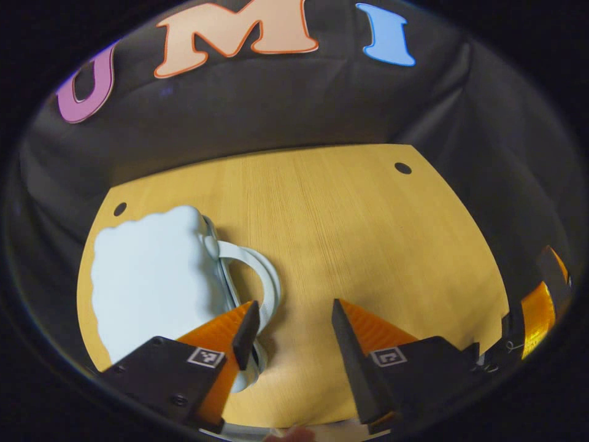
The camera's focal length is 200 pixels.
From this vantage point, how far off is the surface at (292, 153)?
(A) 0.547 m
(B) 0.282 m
A
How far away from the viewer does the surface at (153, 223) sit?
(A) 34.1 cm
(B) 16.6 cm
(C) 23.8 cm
C
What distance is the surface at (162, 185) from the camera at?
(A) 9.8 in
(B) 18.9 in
B
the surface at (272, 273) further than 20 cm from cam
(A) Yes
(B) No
A
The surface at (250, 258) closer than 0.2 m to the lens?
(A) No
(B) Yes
A
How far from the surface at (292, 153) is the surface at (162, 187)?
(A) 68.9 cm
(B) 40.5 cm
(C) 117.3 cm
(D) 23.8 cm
B
